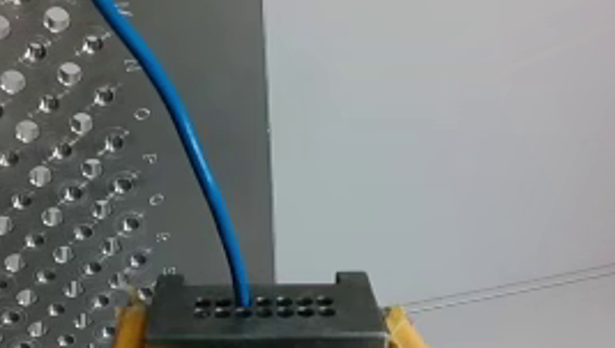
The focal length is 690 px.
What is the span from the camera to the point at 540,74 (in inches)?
43.69

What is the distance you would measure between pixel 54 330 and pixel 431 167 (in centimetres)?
89.9

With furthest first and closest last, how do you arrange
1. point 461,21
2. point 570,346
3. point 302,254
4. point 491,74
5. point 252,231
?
point 570,346 > point 302,254 > point 491,74 > point 461,21 > point 252,231

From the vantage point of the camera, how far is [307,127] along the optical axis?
3.389ft

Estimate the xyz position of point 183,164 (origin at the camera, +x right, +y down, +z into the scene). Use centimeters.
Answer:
(-5.1, -0.4, 28.0)

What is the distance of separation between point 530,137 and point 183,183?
0.983m

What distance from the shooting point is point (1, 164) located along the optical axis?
0.847ft

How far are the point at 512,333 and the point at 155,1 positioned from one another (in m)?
1.181

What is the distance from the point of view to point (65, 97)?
0.252 m

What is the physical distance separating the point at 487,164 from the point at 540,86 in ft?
0.479

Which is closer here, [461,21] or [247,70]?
[247,70]

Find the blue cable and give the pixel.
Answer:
[199, 155]

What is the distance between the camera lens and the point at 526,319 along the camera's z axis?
4.317 feet

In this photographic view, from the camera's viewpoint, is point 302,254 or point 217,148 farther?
point 302,254

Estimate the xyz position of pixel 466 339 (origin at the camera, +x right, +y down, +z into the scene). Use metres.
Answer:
(0.290, 0.303, 1.274)

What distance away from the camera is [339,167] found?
1090 mm

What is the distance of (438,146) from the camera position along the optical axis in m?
1.125

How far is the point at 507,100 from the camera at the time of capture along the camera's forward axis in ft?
3.666
